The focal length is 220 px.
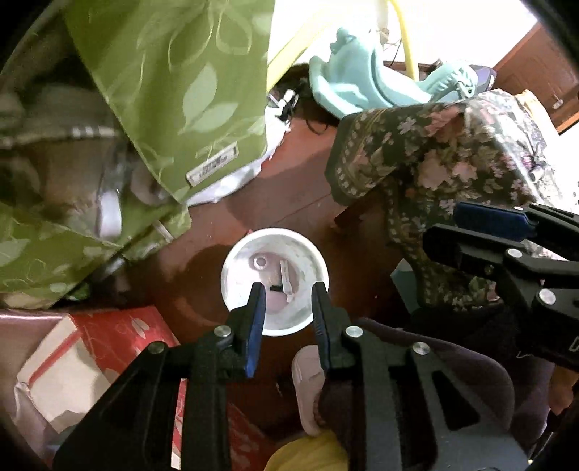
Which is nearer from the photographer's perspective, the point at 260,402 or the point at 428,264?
the point at 428,264

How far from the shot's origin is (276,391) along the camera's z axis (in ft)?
1.616

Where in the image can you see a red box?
(108, 347)

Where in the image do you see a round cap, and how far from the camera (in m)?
[261,261], 0.536 m

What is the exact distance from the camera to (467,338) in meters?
0.251

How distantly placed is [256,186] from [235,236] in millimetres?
154

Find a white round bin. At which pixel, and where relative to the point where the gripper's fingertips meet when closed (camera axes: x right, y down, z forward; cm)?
(231,268), offset (-10.2, 2.7, 25.0)

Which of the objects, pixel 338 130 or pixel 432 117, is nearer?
pixel 432 117

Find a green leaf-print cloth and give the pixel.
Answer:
(173, 90)

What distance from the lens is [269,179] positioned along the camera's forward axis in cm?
62.5

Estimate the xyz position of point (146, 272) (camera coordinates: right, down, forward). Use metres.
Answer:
(-0.383, 0.105, 0.498)

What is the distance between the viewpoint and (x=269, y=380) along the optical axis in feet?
1.634

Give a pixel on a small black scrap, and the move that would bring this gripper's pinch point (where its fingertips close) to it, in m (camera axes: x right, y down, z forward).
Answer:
[275, 288], offset (-0.034, 0.101, 0.402)

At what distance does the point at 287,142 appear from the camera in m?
0.667

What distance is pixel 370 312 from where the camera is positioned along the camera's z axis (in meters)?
0.593

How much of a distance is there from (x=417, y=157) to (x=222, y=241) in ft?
1.577

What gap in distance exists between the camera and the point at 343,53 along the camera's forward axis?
48.0 cm

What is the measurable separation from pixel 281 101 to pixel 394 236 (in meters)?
0.576

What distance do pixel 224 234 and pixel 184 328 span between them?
27.2cm

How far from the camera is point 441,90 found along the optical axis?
1.731ft

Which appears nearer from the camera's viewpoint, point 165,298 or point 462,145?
point 462,145

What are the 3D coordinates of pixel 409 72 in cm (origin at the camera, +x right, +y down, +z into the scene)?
(60.7, -81.4, 77.8)
